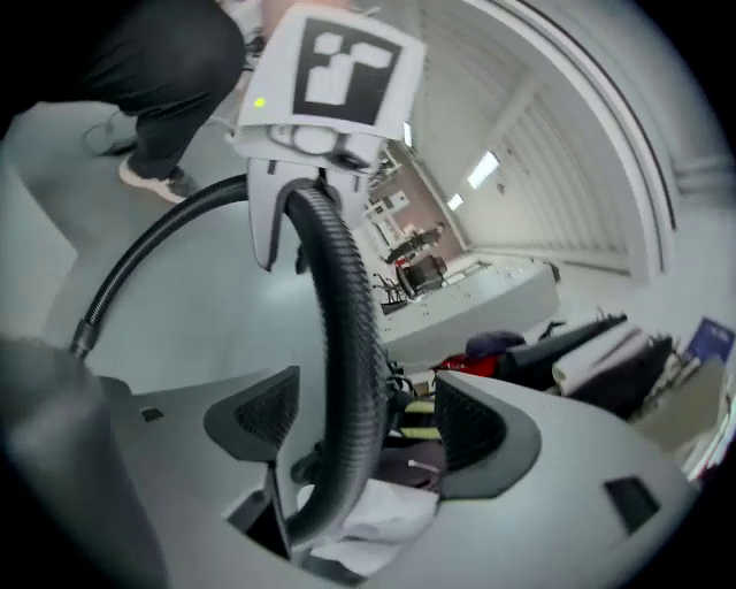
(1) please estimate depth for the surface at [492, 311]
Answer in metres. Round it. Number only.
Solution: 1.29
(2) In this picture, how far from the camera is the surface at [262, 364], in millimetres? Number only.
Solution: 469
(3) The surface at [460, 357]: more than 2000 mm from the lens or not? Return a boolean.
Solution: false
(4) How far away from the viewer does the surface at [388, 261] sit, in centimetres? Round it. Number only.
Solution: 424
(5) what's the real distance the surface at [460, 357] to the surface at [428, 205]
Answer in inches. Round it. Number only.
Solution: 224
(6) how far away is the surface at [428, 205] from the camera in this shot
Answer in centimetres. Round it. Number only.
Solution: 534
